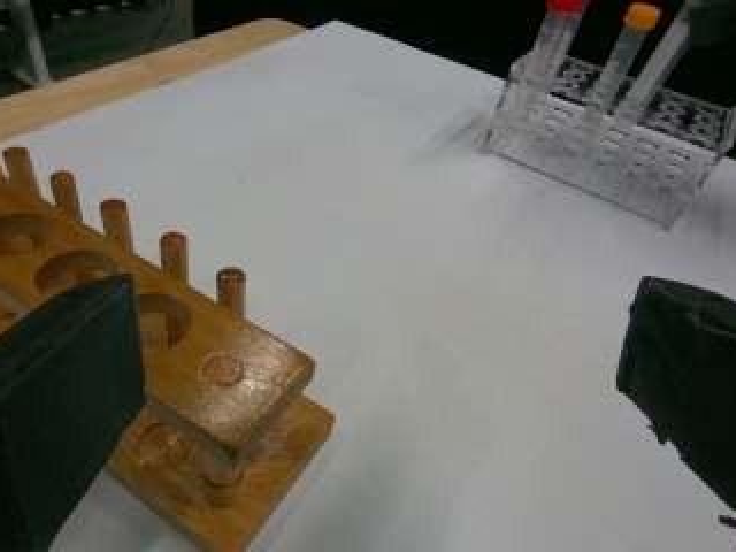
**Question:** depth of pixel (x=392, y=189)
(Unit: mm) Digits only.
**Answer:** 364

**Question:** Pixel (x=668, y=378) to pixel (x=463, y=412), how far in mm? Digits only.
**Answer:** 165

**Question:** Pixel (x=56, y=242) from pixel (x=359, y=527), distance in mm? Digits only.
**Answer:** 148

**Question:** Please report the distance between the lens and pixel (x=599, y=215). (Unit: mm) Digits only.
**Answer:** 387

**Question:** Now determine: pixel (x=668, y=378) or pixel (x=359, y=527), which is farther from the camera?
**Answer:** pixel (x=359, y=527)

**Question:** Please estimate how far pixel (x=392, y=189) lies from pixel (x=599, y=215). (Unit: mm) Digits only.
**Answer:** 159

